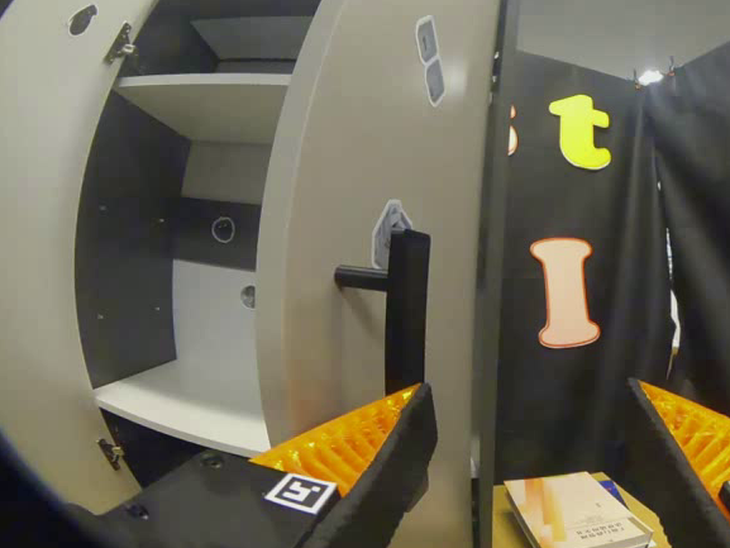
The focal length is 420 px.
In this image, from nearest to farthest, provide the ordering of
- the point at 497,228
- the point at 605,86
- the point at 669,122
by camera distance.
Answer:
the point at 497,228, the point at 669,122, the point at 605,86

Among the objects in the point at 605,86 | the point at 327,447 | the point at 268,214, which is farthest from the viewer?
the point at 605,86

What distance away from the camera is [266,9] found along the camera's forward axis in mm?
420

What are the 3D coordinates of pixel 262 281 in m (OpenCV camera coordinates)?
(-0.036, 0.004, 0.137)

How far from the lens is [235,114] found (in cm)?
47.1

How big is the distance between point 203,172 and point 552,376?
0.846m

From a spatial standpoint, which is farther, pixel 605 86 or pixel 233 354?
pixel 605 86

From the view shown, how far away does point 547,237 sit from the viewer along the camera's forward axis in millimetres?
851

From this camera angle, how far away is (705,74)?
0.640 meters

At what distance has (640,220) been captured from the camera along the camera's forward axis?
33.70 inches

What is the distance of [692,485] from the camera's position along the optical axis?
0.060 meters

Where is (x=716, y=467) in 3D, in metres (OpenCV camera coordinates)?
(0.079, 0.063, 0.062)

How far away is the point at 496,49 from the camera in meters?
0.324

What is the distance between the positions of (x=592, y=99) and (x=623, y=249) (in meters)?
0.521

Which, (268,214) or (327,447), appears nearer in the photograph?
(327,447)

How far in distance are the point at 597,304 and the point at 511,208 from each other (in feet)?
1.124

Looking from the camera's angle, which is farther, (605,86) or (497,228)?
(605,86)

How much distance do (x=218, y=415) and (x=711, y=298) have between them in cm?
101.5

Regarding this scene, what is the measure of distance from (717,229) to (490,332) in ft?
2.530

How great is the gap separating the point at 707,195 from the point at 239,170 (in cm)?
100.6

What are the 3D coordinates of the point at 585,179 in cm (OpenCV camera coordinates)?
(55.3, -27.3, 88.3)

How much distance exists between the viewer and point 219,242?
2.069 feet

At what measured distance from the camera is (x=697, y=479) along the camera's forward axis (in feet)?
0.202
